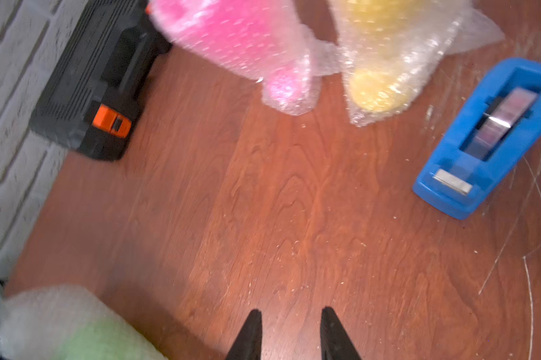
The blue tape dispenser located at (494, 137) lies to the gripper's right.
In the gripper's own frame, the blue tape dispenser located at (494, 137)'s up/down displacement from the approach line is 49 mm up.
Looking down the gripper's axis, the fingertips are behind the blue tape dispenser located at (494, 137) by 111 mm.
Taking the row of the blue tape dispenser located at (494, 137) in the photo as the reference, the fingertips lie below it.
